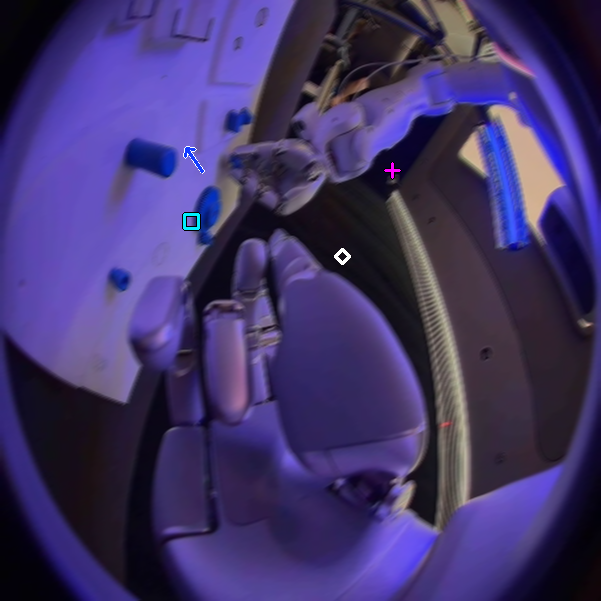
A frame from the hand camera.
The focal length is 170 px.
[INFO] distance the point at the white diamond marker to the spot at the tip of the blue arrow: 1.020 metres
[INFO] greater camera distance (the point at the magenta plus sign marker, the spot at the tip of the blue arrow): the point at the magenta plus sign marker
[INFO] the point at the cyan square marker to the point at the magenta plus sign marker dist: 2.719 metres
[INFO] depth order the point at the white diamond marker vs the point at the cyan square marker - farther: the point at the white diamond marker
